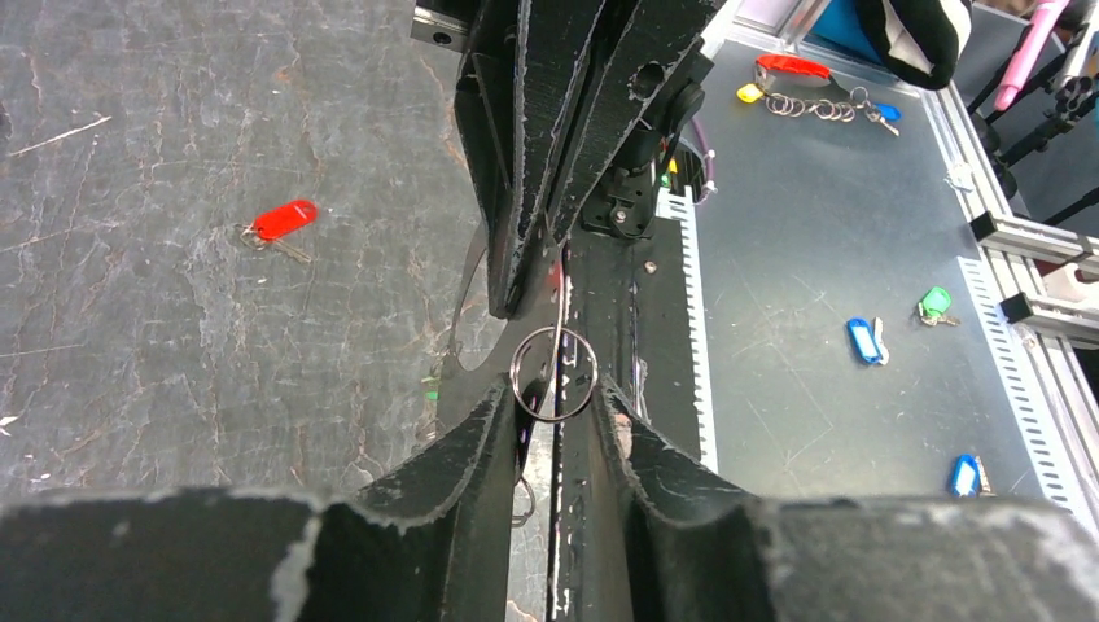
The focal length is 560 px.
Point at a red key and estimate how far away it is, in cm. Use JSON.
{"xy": [296, 214], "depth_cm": 43.3}
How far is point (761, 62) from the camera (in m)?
0.698
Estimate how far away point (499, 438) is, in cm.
9.9
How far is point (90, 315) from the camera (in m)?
0.361
